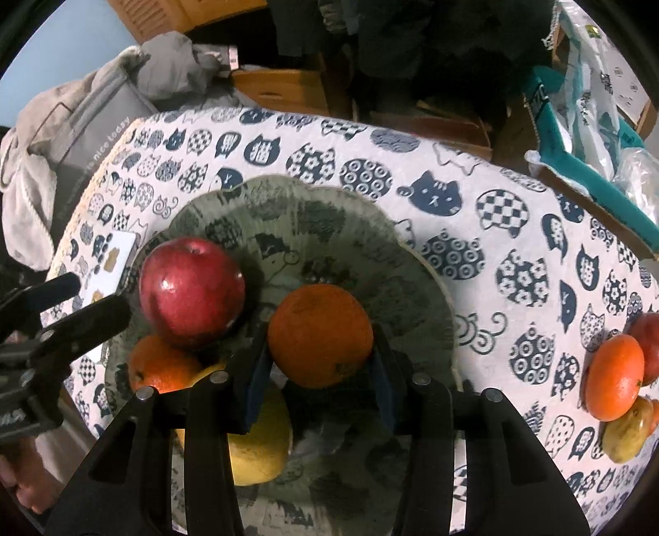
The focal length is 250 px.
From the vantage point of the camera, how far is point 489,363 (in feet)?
0.368

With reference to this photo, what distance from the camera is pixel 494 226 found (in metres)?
0.140

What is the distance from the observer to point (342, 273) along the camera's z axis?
0.173m

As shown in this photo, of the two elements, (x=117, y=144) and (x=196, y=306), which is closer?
(x=196, y=306)

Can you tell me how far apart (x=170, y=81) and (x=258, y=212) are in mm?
570

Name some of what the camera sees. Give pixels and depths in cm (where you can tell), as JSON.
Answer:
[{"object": "grey-green scalloped plate", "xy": [330, 215], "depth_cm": 18.3}, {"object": "yellow fruit", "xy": [628, 429]}, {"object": "red apple", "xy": [192, 291], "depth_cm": 12.5}]

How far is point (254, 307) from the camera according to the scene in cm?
18.3

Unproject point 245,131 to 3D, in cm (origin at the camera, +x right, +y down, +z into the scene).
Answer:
(-7.3, -13.5, 22.1)

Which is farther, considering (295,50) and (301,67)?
(301,67)

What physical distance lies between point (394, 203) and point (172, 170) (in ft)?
0.808

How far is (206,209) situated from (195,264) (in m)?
0.100

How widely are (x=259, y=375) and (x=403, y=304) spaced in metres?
0.099

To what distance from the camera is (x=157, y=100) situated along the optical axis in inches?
17.68

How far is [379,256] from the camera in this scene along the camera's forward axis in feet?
0.539

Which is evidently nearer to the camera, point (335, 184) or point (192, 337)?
point (192, 337)

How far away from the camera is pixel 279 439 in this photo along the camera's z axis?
3.99 inches

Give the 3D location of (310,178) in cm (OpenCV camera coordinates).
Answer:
(-0.7, -7.0, 19.4)

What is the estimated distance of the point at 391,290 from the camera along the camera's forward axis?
15.6 cm
